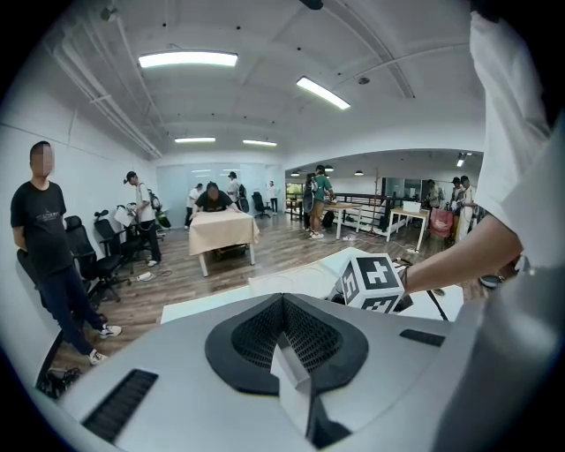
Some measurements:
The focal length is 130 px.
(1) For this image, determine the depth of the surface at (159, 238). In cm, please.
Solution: It's 316.0 cm away.
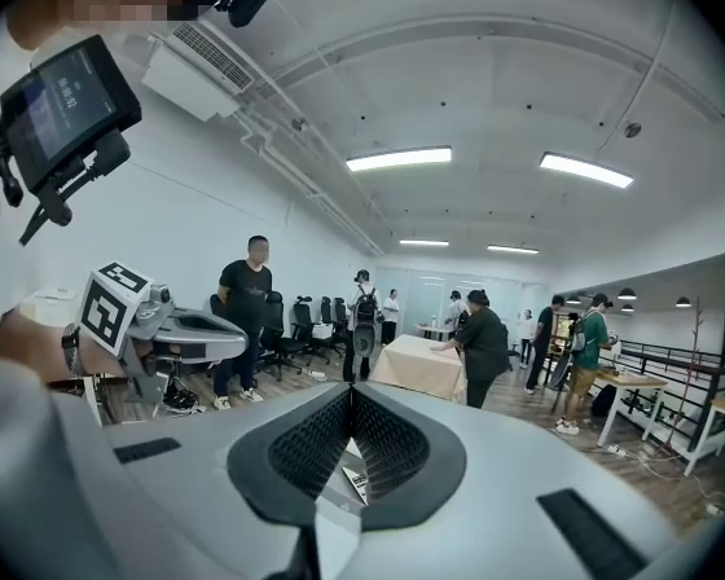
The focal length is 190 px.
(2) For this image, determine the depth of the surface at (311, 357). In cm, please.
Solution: It's 347.4 cm away.
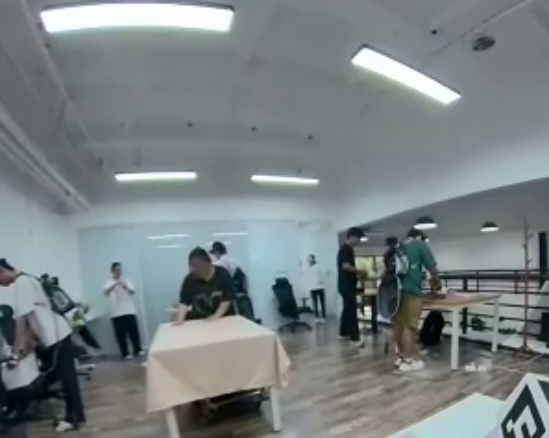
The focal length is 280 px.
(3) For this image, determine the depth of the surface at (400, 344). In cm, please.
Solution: It's 260.6 cm away.
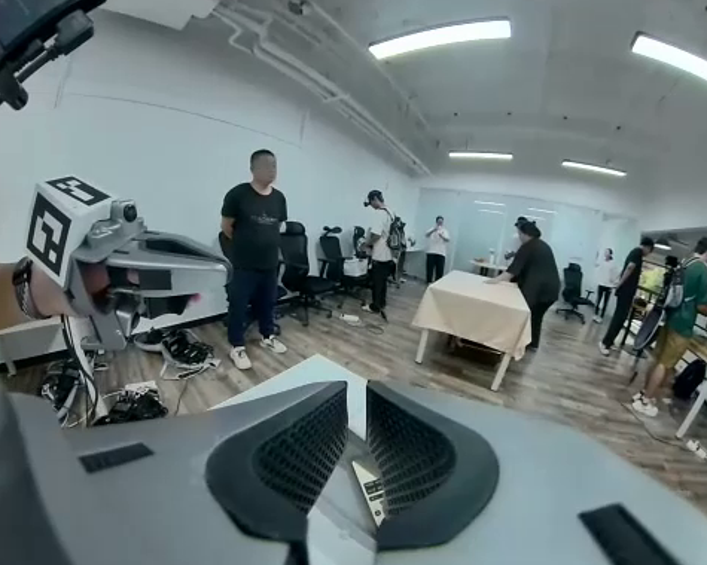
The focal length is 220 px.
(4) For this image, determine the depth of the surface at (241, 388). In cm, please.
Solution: It's 150.8 cm away.
